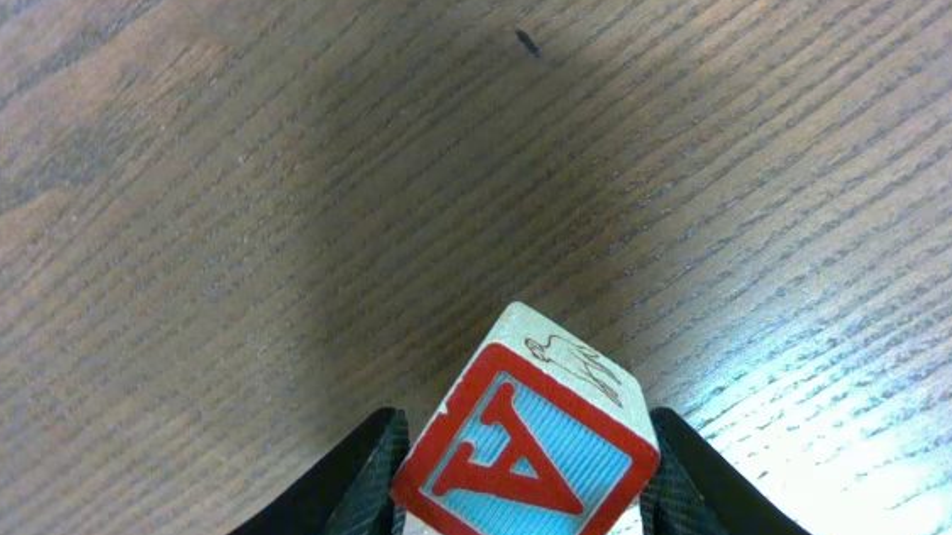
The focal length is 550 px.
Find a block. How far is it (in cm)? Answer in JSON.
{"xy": [532, 461], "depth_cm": 7.4}
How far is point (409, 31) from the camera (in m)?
0.105
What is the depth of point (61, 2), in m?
0.112
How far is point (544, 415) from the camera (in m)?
0.074
